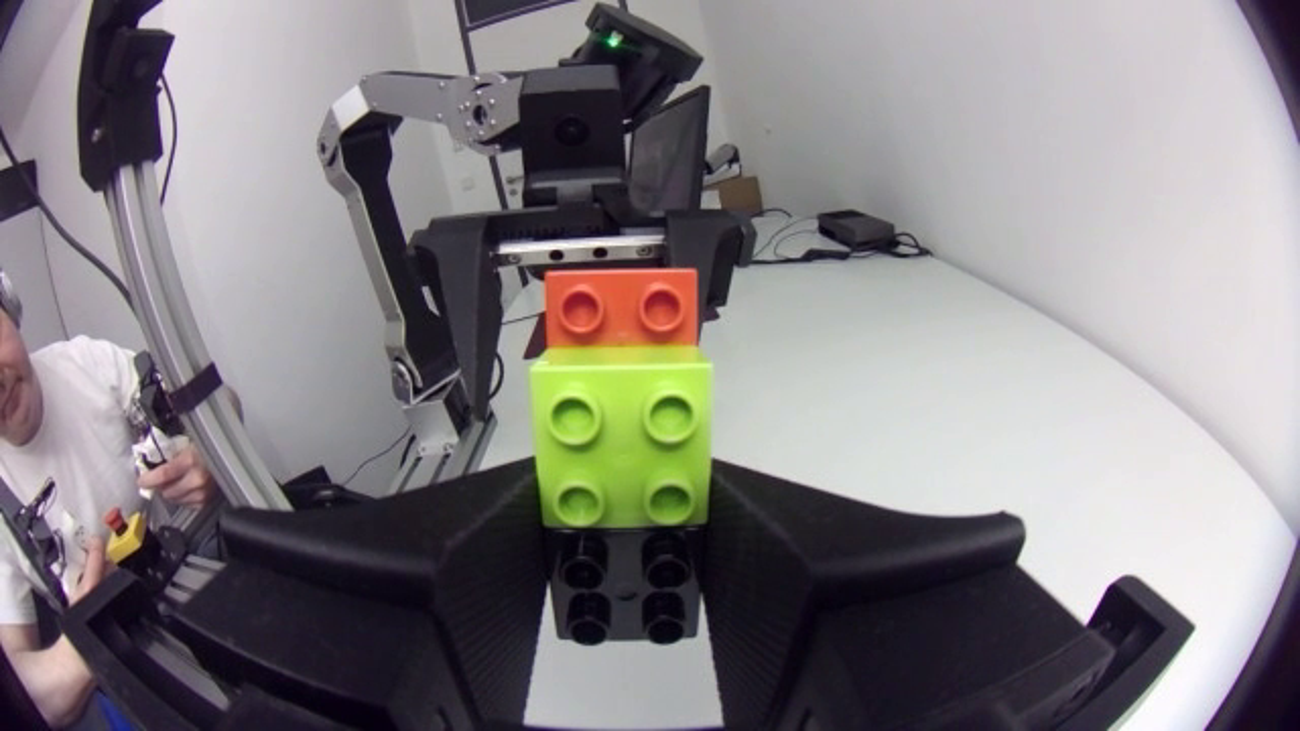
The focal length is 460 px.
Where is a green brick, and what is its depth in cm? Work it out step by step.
Pixel: (620, 396)
Opposite edges: (535, 436), (709, 436)
Size in pixels = 709 - 535 = 174 px
Physical size ≈ 3.3 cm
Distance = focal length * physical size / size in pixels = 460 * 3.3 / 174 = 8.7 cm
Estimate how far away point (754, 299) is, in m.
0.84
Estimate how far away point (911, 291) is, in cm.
72.6
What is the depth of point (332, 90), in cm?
146.3
